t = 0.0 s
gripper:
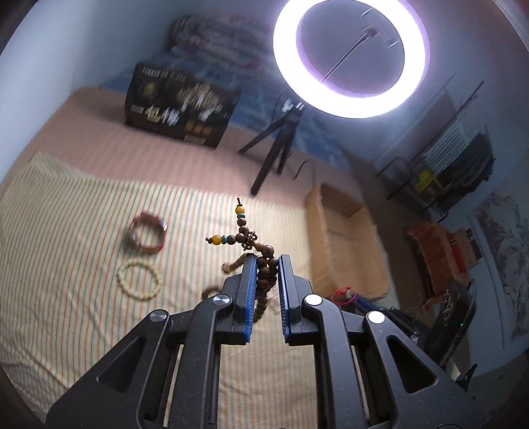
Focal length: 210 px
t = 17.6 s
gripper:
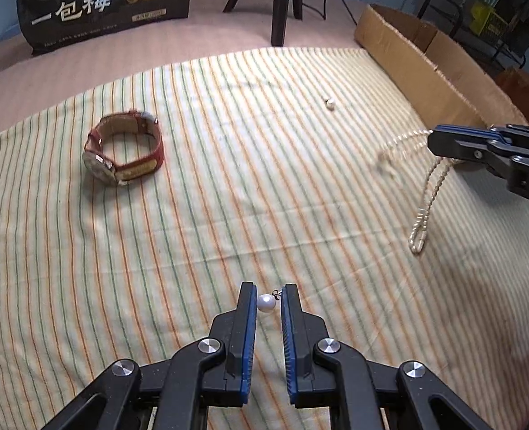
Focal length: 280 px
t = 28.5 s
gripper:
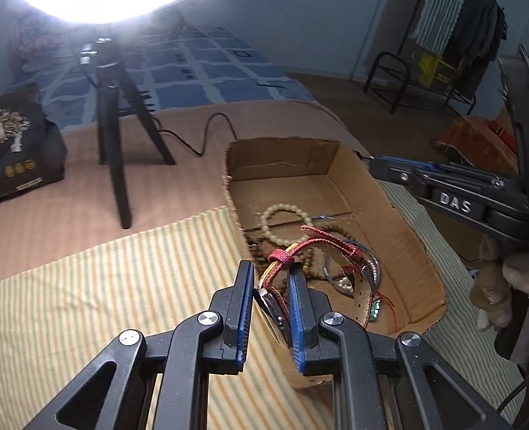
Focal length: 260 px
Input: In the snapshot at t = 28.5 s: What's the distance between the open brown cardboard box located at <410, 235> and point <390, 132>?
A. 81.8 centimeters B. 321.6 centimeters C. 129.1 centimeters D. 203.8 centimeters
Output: C.
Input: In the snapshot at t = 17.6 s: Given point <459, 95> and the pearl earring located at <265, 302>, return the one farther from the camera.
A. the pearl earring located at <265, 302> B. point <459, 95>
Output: B.
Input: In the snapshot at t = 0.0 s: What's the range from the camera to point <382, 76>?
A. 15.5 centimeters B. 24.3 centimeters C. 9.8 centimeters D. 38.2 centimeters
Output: B.
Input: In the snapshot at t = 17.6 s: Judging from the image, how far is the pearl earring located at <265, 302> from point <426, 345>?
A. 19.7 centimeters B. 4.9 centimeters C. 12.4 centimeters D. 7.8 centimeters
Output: C.
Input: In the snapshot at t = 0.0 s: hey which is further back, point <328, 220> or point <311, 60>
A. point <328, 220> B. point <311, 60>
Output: A.
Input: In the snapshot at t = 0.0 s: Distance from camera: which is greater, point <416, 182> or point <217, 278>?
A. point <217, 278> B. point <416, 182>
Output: B.
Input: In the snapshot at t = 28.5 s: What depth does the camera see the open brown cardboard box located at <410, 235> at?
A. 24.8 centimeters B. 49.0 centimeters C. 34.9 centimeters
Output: A.
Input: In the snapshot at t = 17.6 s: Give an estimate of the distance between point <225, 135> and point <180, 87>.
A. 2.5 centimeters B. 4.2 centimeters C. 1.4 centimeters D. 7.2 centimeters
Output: D.
